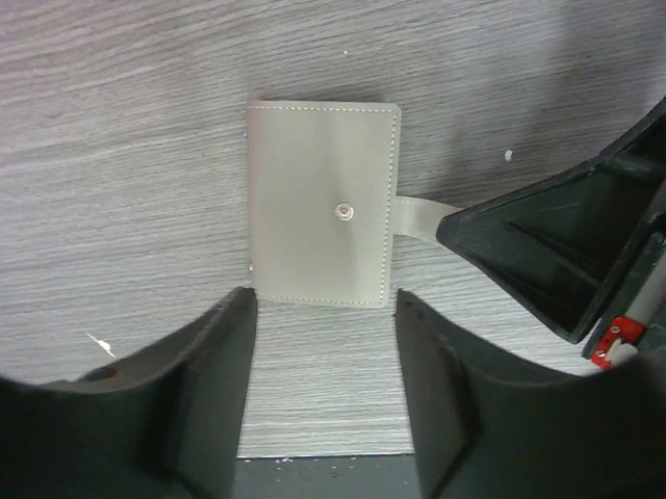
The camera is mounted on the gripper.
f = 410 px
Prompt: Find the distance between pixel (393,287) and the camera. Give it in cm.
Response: Around 23.6cm.

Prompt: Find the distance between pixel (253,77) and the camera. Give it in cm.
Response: Around 20.8cm.

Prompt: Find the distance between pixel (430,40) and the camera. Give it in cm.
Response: Around 19.3cm.

